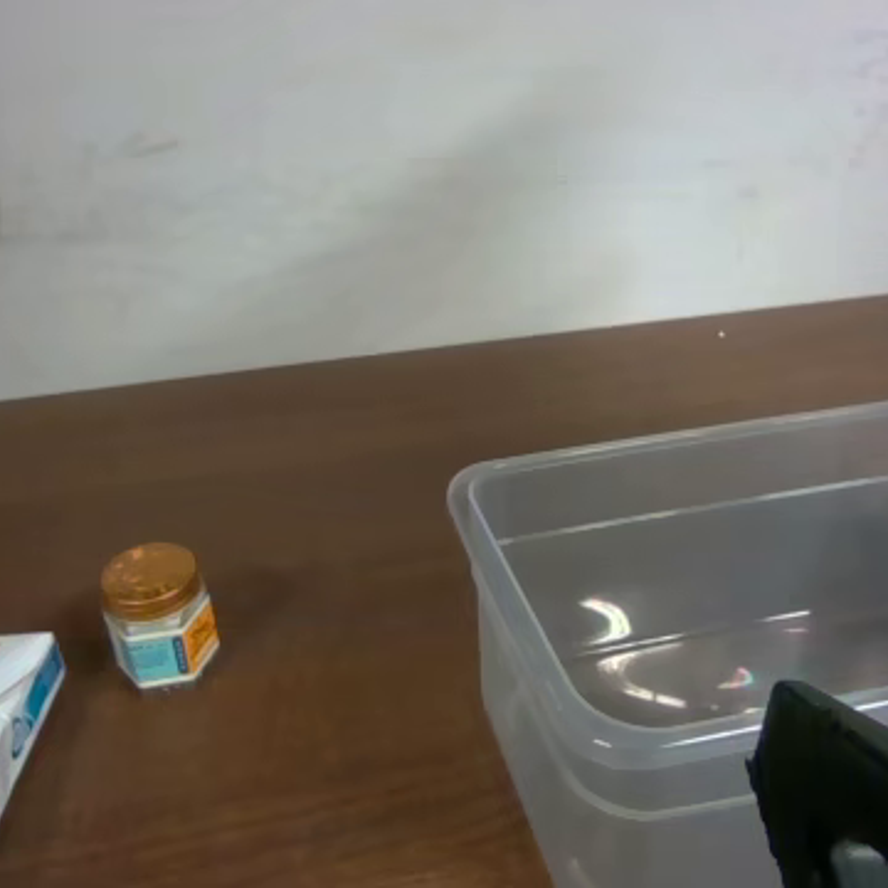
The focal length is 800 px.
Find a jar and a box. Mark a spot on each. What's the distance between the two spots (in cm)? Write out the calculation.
Jar: pixel (159, 612), depth ≈ 31.8 cm
Box: pixel (723, 558), depth ≈ 32.2 cm
Gap across the image ≈ 22.7 cm
Depth gap = 32.2 - 31.8 = 0.4 cm
Straight-line distance = sqrt(gap across the image^2 + depth gap^2) = sqrt(22.7^2 + 0.4^2) = 22.7 cm
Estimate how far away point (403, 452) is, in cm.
49.9
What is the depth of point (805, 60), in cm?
59.0
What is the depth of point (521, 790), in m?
0.28
